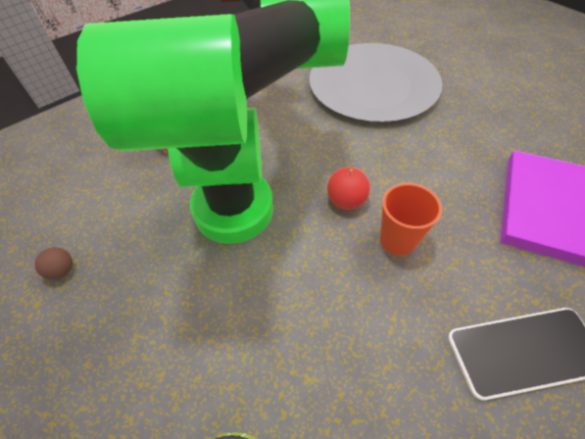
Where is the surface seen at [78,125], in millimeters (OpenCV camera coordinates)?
(-395, -173, 676)

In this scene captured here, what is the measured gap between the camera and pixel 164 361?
430 mm

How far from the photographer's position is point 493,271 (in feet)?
1.61

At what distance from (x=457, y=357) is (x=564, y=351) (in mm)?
119

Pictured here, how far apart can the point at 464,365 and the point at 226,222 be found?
33.1cm

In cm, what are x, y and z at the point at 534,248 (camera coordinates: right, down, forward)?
(31.8, 3.8, 49.9)

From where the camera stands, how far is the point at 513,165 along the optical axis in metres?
0.57

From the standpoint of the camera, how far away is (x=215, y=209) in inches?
19.71

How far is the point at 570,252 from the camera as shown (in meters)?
0.48

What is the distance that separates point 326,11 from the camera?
0.41m

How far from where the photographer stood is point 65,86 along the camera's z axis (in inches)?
68.74

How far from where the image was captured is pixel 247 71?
29.8cm

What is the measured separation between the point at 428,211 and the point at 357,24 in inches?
22.78

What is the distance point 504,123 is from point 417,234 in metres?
0.35

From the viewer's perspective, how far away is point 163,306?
46.9 centimetres

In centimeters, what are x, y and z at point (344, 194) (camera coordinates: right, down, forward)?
(7.0, -3.4, 51.3)
